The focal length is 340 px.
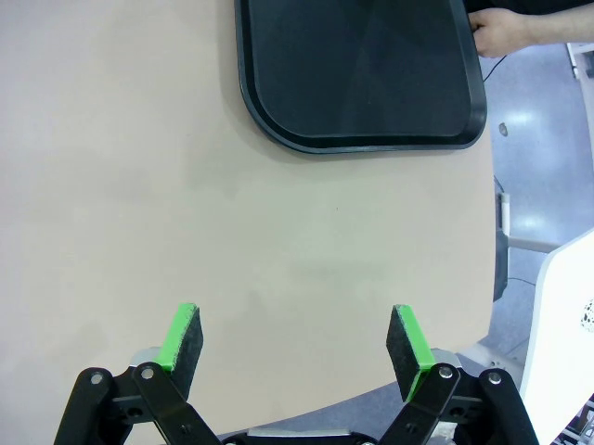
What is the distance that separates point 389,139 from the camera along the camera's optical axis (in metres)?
0.286

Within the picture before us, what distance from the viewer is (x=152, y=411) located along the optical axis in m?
0.072

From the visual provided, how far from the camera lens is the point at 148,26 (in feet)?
0.701

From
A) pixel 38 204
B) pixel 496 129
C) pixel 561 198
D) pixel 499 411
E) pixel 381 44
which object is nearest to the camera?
pixel 499 411

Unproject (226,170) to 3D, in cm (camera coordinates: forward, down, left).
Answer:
(25.0, -4.6, 5.4)

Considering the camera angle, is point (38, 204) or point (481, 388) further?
point (38, 204)

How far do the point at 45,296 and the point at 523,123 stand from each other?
2.233 m

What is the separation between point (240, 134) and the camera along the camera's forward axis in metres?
0.251

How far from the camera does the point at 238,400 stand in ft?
0.899

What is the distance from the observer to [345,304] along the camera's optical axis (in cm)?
29.8

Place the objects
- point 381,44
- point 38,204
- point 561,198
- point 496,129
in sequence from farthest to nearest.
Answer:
point 561,198 → point 496,129 → point 381,44 → point 38,204

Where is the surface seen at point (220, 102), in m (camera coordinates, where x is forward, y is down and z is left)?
(0.242, -0.099, 0.060)

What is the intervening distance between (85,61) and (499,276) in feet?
4.202

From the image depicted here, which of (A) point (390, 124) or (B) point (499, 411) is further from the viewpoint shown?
(A) point (390, 124)

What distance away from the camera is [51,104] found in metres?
0.196

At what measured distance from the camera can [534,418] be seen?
50.9cm

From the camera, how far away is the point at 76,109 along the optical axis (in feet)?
0.671

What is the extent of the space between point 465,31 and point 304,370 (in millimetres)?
409

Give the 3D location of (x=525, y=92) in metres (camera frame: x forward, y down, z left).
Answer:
(1.630, -0.869, -1.430)

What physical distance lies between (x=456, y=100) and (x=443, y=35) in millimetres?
77

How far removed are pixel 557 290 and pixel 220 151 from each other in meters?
0.587

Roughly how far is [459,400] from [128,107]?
26.5 cm

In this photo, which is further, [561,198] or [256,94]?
[561,198]
